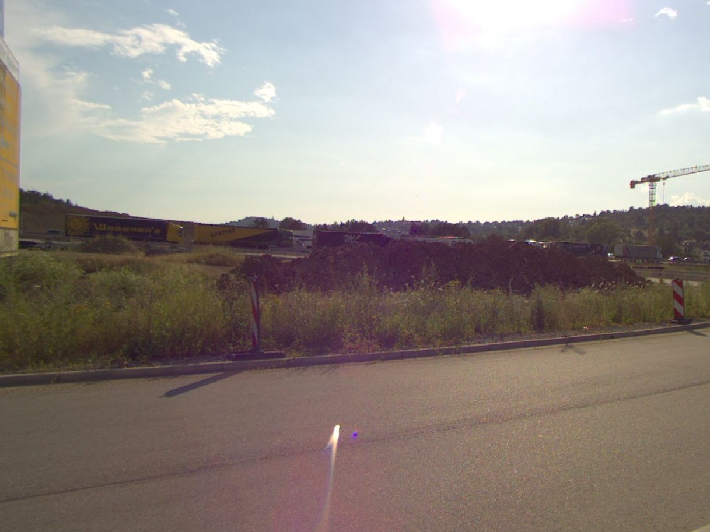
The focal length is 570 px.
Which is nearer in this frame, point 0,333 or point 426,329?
point 0,333

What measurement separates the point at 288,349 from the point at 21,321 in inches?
154

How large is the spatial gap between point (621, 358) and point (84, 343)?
8635 mm

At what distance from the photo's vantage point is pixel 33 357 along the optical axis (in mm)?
8330

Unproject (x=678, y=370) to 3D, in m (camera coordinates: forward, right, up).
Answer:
(8.13, 4.77, -1.49)

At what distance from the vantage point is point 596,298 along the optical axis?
17.3m

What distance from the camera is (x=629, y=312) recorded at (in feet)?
52.4

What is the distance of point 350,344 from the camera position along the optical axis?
9.86 m

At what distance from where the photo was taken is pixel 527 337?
11402 mm

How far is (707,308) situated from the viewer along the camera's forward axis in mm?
18749

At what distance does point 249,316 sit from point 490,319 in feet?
19.8

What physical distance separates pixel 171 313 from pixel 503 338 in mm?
6062

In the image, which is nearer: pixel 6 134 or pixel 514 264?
pixel 6 134

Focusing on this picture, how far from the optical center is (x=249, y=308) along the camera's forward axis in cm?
890

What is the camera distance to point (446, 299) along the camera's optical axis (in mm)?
12070

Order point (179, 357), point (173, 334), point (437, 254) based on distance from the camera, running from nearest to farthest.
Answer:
point (179, 357)
point (173, 334)
point (437, 254)

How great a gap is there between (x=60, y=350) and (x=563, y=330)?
31.1ft

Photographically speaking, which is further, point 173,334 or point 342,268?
point 342,268

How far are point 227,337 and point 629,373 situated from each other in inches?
246

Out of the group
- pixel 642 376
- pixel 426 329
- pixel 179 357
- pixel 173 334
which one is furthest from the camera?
pixel 426 329

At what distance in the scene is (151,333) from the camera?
29.2 feet

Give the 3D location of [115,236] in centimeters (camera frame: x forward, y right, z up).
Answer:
(7770, -3095, 370)

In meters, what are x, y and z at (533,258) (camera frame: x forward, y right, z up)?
(29.42, 9.37, 0.37)
